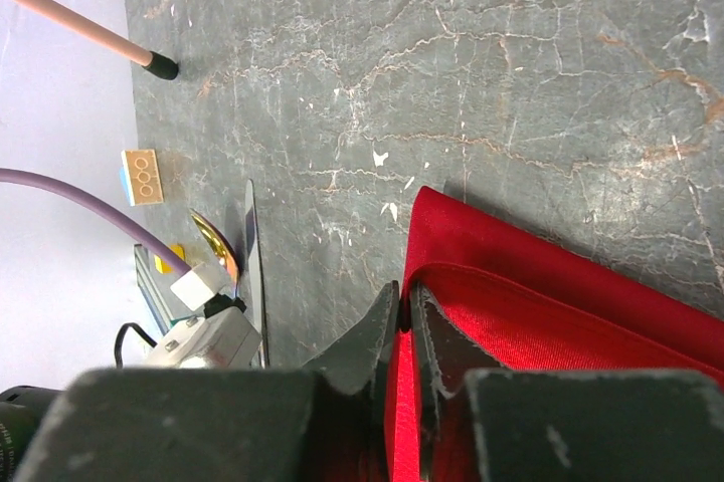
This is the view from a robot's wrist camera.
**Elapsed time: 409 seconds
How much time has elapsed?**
409 seconds

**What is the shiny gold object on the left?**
It looks like the bowl of a gold spoon or ladle.

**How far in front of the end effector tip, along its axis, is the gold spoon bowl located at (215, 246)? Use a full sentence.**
The forward distance from the fingertips along the tool axis to the gold spoon bowl located at (215, 246) is 5.5 inches.

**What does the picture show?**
A dark gripper holds the edge of a red cloth on a cracked grey surface, with a few small objects off to the left.

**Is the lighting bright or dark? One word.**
Bright

